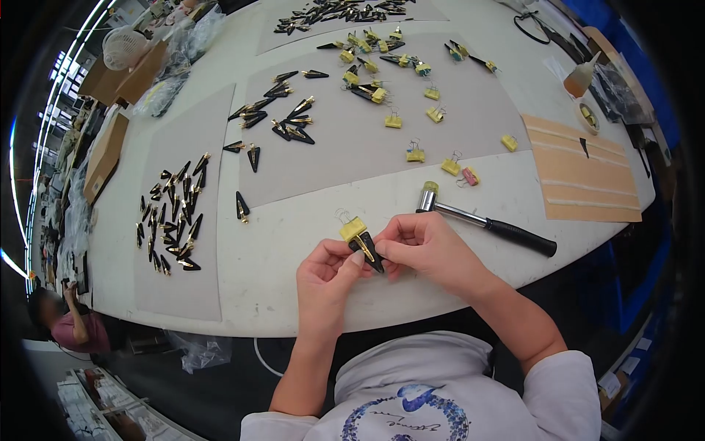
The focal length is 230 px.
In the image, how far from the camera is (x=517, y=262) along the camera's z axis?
0.852ft

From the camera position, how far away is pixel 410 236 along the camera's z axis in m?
0.261

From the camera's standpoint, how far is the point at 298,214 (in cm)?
33.3

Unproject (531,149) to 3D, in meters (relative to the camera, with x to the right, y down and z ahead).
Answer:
(0.330, -0.130, 0.287)

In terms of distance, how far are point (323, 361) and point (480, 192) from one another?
0.322m

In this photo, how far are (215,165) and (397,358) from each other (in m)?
0.501

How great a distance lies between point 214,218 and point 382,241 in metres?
0.304

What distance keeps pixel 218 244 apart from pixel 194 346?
0.334 m

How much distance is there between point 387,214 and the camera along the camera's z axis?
12.10 inches

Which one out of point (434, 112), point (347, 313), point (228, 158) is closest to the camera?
point (347, 313)

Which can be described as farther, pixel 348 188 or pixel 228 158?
pixel 228 158

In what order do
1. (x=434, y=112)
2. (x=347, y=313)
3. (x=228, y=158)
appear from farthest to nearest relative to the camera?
(x=228, y=158), (x=434, y=112), (x=347, y=313)

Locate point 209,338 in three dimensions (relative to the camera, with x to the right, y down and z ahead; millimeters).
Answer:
(-350, 299, 444)

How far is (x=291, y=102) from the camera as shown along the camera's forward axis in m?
0.390

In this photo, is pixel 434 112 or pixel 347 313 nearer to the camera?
pixel 347 313

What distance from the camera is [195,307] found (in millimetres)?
327

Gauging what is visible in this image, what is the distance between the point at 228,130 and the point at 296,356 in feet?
1.465

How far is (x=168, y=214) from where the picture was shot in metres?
0.394

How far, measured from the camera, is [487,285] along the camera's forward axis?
0.666 feet

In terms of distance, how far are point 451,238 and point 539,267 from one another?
0.199 m

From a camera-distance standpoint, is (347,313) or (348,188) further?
(348,188)

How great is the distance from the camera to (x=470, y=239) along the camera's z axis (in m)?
0.280

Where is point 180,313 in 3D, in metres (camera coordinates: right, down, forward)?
(-0.324, 0.178, 0.326)
